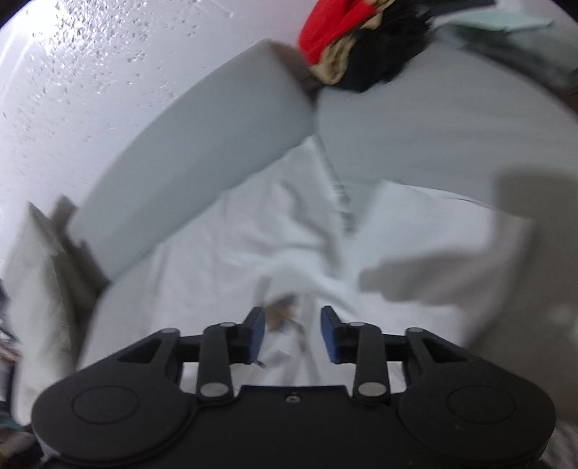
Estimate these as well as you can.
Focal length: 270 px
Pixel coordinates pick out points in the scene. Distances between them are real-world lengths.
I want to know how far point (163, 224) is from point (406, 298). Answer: 594mm.
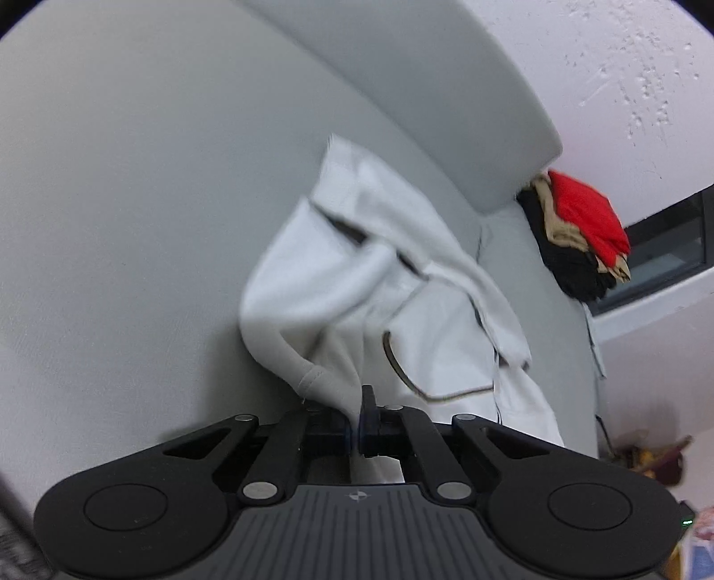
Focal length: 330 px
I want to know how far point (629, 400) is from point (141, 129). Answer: 2130mm.
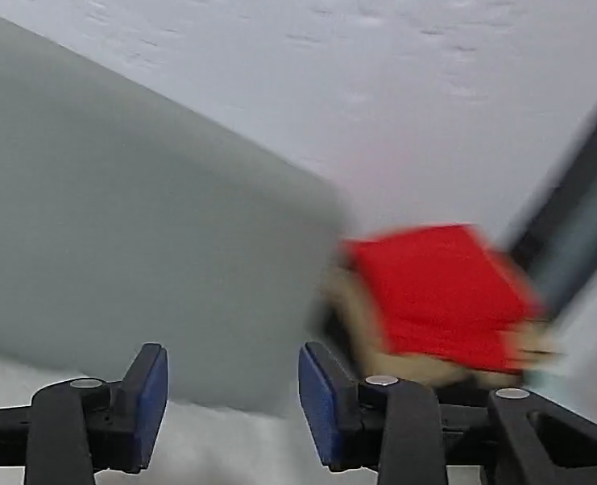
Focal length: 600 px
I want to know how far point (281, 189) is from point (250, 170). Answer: 39mm.
